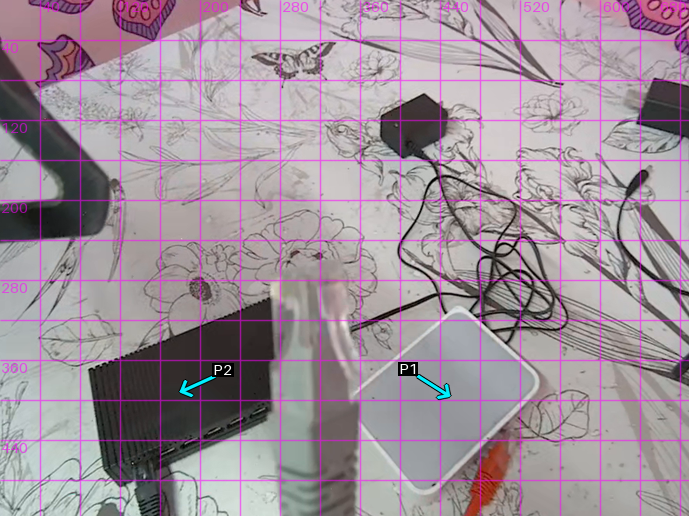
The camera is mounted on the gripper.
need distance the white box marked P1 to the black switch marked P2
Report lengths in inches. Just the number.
6.3
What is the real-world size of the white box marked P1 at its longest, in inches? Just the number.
4.0
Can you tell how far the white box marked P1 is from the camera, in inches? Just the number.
12.3
